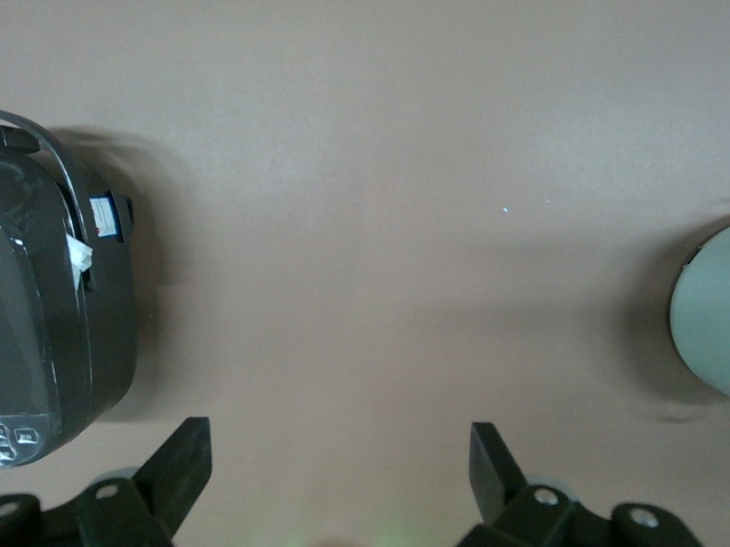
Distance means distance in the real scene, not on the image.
As the crow flies, the point at x=350, y=333 to the point at x=234, y=519 is 0.354 m.
Looking through the camera, the point at x=59, y=358 is about 0.454 m away.
From the lens, the point at x=455, y=144 is about 0.570 m away.
The point at x=350, y=333 lies at roughly 0.619 m from the camera.
The z-distance from the camera to the point at x=614, y=342 is 0.611 m.
Along the camera's viewing axis, the point at x=340, y=186 is 0.583 m out.
